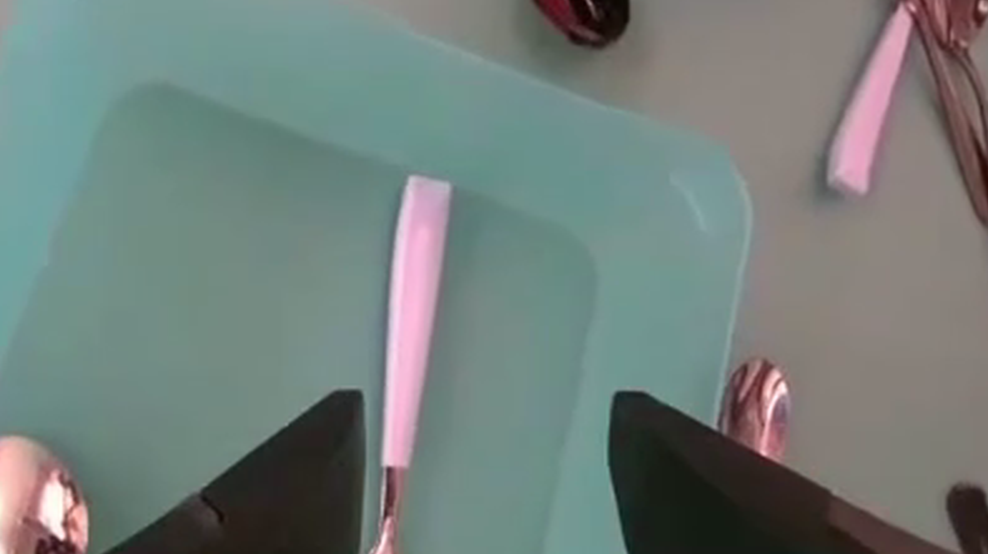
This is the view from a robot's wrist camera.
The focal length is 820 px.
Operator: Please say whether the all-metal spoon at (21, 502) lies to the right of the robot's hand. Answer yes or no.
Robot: No
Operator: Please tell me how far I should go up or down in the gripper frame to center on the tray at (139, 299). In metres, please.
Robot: In gripper coordinates, the vertical correction needed to align with the tray at (139, 299) is 0.028 m down.
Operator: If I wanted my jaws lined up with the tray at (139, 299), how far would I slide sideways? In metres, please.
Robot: My estimate is 0.090 m to the left.
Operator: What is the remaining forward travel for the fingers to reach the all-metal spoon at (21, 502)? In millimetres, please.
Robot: Looks like 79 mm.
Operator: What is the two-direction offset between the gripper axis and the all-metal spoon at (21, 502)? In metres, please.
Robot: Move the gripper 0.111 m to the left and 0.068 m down.
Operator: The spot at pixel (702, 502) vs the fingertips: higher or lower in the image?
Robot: In the image, the spot at pixel (702, 502) appears lower than the fingertips.
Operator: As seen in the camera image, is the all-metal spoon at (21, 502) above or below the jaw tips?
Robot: In the camera image, the all-metal spoon at (21, 502) is below the jaw tips.
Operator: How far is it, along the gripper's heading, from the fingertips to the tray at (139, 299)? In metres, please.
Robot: I'd say 0.120 m.
